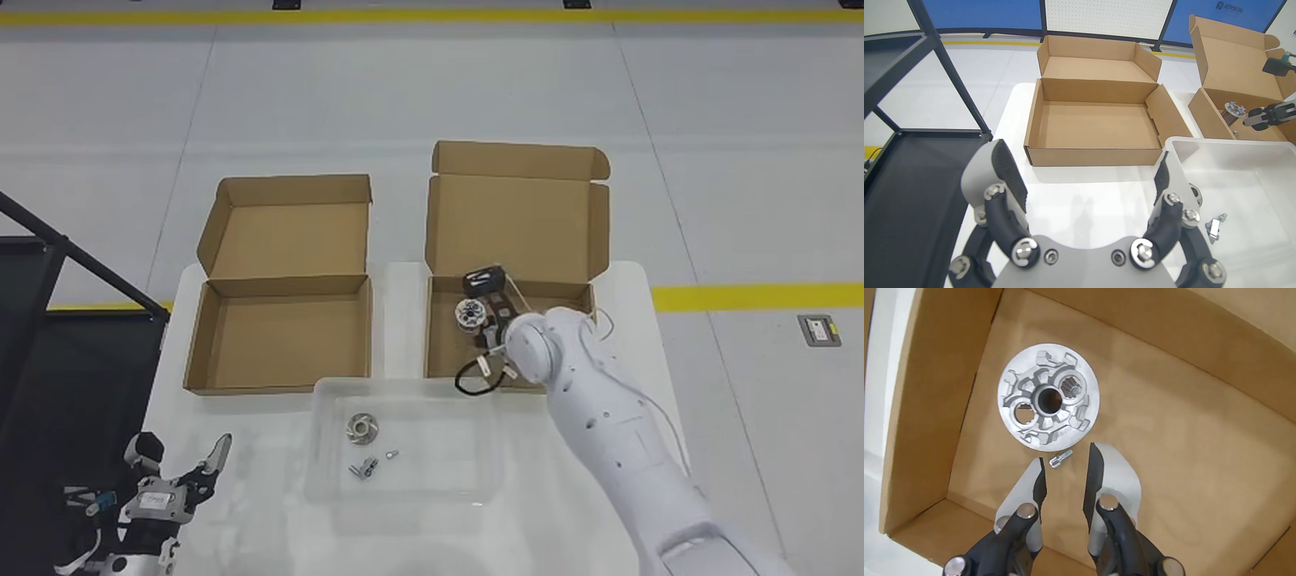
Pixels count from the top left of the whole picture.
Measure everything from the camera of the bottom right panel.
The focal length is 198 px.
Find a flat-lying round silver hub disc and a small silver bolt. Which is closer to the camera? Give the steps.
Flat-lying round silver hub disc: pixel (1048, 396), depth ≈ 10.9 cm
Small silver bolt: pixel (1060, 459), depth ≈ 17.0 cm
Compare the depths: 10.9 < 17.0
Closer: flat-lying round silver hub disc
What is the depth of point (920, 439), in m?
0.138
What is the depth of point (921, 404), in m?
0.126
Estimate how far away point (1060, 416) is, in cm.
11.1
